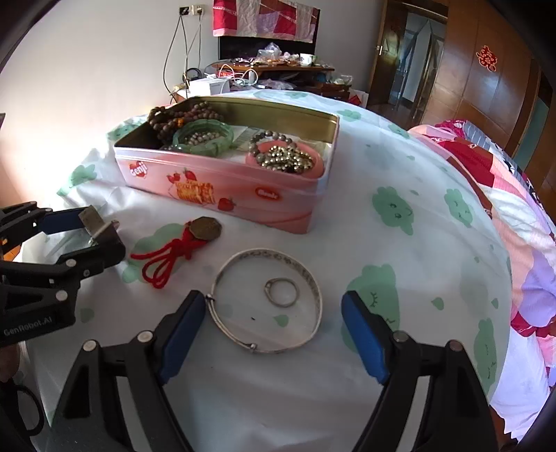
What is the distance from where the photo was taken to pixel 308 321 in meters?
0.116

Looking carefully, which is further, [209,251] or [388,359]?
[209,251]

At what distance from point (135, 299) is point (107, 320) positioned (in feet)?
0.086

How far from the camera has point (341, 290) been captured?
0.129 m

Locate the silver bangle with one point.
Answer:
[267,299]

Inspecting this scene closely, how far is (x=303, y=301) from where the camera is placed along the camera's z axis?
12.4 cm

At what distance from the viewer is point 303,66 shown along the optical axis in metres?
1.100

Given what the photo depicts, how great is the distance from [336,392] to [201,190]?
16.1cm

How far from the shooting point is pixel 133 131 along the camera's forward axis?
0.551 feet

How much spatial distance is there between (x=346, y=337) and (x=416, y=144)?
34.0cm

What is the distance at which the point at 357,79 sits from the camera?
202.0 cm

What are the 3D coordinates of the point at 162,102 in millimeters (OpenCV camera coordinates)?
(-745, -919, 1103)

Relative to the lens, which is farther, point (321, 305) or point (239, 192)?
point (239, 192)

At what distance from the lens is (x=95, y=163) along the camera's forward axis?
0.609 feet

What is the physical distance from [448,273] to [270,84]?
1.424 metres

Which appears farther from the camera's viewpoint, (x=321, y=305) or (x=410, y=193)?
(x=410, y=193)

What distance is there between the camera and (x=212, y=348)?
0.103m

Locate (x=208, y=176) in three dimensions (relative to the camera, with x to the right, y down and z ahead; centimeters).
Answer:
(-4.4, -4.2, 13.9)
